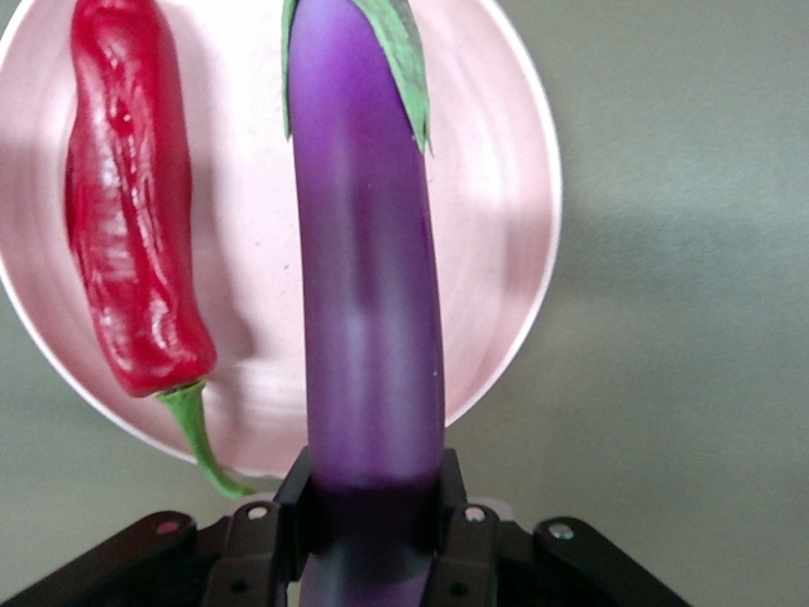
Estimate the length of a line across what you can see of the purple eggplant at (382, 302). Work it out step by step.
Actual size ≈ 3.0 cm
Endpoints: (305, 305), (437, 300)
Size in pixels = √((437 − 305)² + (305 − 300)²) = 132 px
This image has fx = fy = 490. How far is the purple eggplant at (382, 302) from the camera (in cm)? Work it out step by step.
Distance from the camera = focal length × actual size ÷ size in pixels = 490 × 3.0 ÷ 132 = 11.1 cm
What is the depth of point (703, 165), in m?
0.184
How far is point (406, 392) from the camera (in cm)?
11.0
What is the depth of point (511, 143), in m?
0.170
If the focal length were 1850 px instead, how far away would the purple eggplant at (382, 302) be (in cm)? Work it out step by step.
Distance from the camera = focal length × actual size ÷ size in pixels = 1850 × 3.0 ÷ 132 = 42.0 cm
